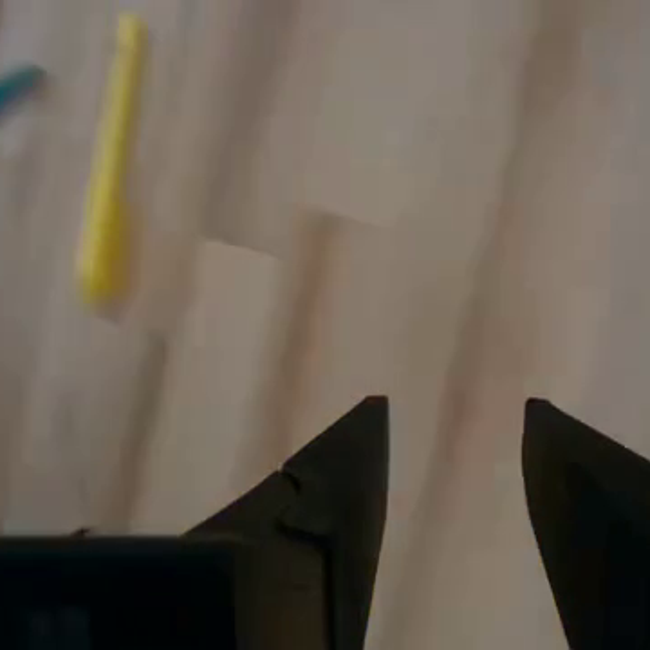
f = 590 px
[request] how far do the fingers have to go forward to get to the yellow pen
[reply] 176 mm.
[request] Figure out whether the yellow pen lies left or right of the hand.
[reply] Left.
